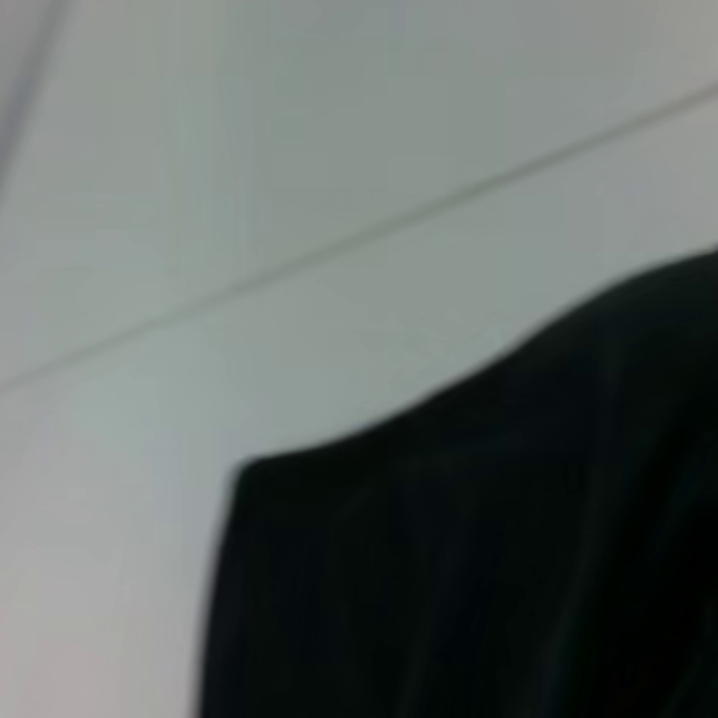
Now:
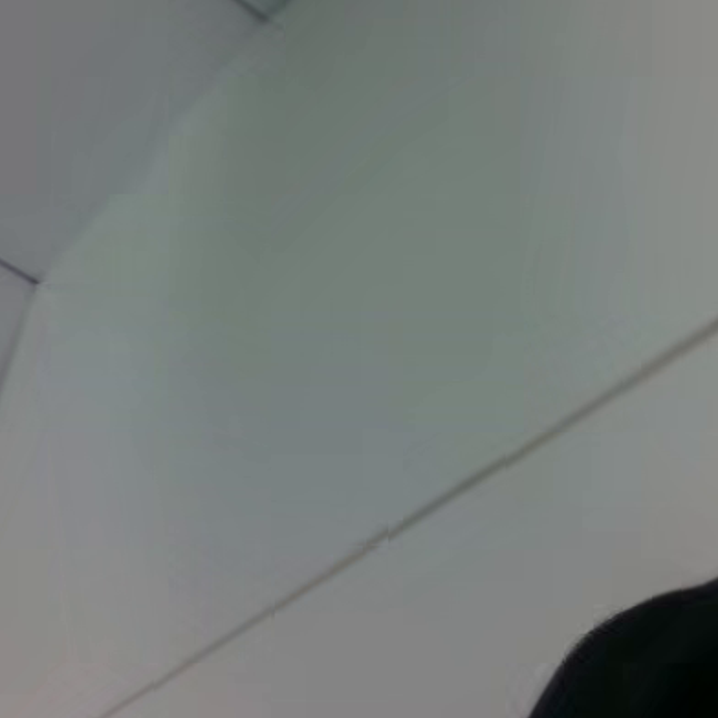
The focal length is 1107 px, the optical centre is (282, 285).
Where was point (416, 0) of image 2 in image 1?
out of view
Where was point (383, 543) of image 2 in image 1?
[443, 213]
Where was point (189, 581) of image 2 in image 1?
[259, 219]
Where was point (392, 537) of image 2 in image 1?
[452, 209]
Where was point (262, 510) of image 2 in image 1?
[334, 167]
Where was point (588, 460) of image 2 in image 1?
[646, 168]
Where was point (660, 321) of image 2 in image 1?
out of view
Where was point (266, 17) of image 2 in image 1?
out of view
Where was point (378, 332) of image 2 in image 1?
[469, 14]
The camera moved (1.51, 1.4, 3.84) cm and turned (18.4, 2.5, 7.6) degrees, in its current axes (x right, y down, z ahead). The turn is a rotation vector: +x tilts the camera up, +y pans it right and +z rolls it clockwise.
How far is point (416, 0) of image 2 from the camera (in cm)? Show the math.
Same point in image 1: out of view, so can't triangulate
Estimated depth ≈ 68.6 cm
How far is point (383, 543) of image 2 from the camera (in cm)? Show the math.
Same point in image 1: (443, 213)
Lens distortion: small
Corrected for the turn = (443, 213) rotated by (-18.4, -2.5, -7.6) degrees = (410, 555)
Parallax in x = 410 − 383 = 27 px
Pixels from centre = 410 − 282 = 128 px
Depth = (focal length × move right − pixels from centre × move ahead) ÷ parallax = (1107 × 1.51 − 128 × 3.84) ÷ 27 = (1671.57 − 491.52) ÷ 27 = 1180.05 ÷ 27 = 43.7 cm
